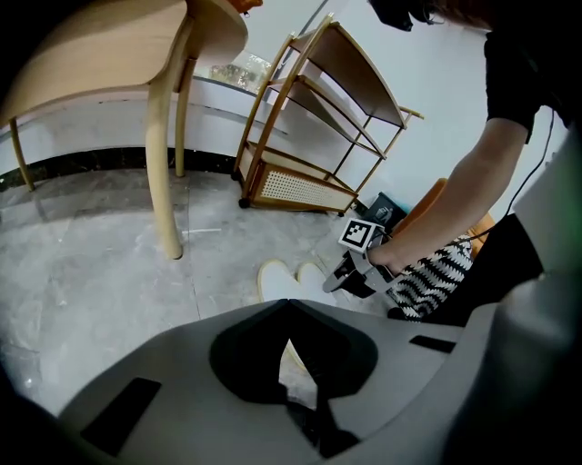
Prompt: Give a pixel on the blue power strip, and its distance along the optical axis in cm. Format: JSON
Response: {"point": null, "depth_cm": null}

Prompt: Estimate the real-world distance between the spot at pixel (176, 142) and the spot at pixel (401, 301). Report lengths in cm. Format: JSON
Response: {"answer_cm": 114.2}

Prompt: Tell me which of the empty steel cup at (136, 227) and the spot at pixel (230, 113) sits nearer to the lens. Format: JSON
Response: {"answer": null}

Prompt: Is the camera closer to the spot at pixel (333, 172) than to the spot at pixel (172, 311)? Format: JSON
Response: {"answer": false}

Prompt: Which is the closer of the two, the spot at pixel (332, 261) or the wooden shelf rack at (310, 135)? Format: JSON
Response: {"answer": "spot at pixel (332, 261)"}

